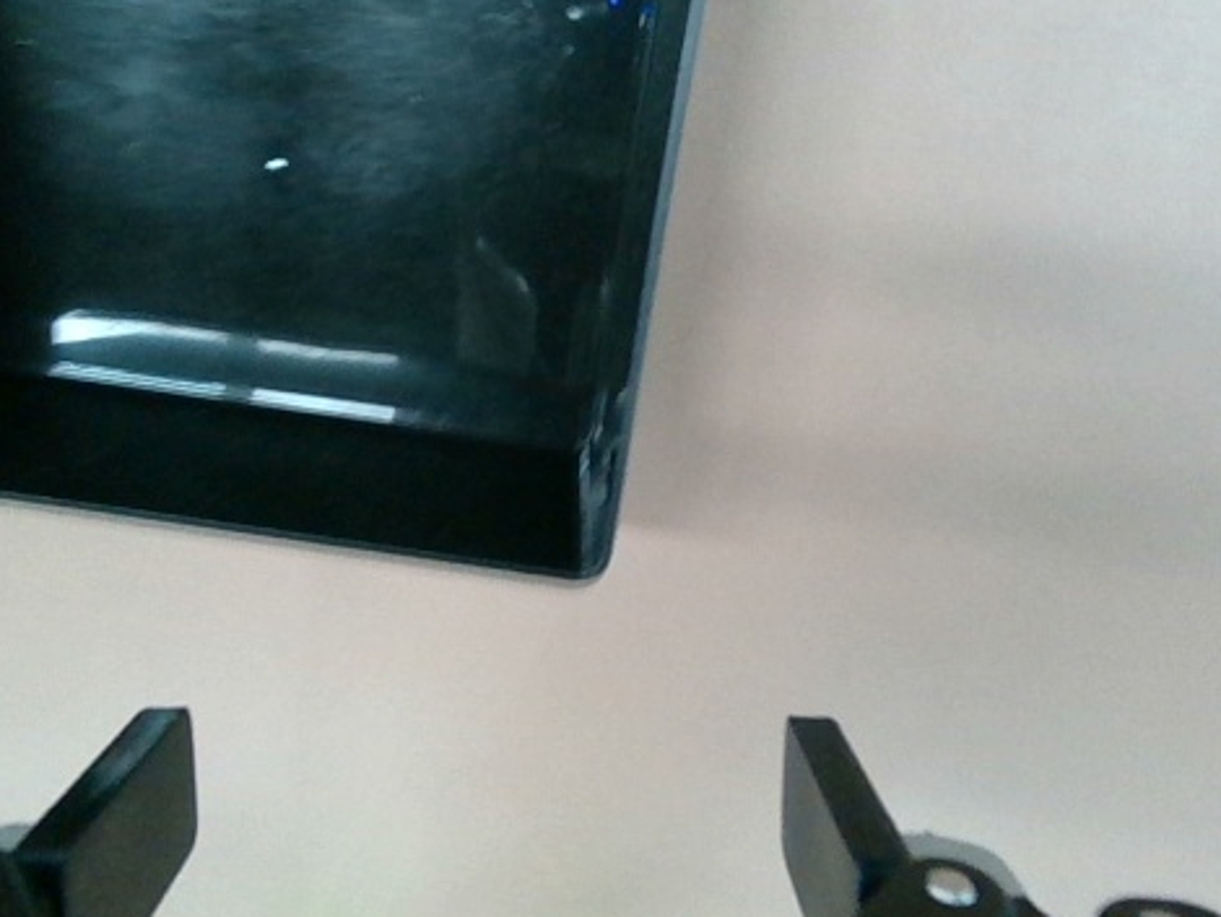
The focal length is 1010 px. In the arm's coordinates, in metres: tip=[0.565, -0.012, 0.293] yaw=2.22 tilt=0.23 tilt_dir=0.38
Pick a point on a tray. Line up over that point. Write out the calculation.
Tray: at (274, 190)
Where the gripper would land: (574, 288)
Gap right in the image ≈ -0.131 m
Gap up in the image ≈ 0.043 m
Image right, in the arm's axes = (cos(yaw), sin(yaw)) = (cos(2.22), sin(2.22)) = (-0.605, 0.797)
Image up, in the arm's axes = (-sin(yaw), cos(yaw)) = (-0.797, -0.605)
Move = gap right × image right + gap up × image up = -0.131 × (-0.605, 0.797) + 0.043 × (-0.797, -0.605) = (0.045, -0.130) m
New position = tip + move = (0.565, -0.012) + (0.045, -0.130) = (0.610, -0.142) m
Distance to move = √(0.045² + (-0.130)²) = 0.138 m
Lined up already (within 0.02 m)? 0.138 ≥ 0.02, so no
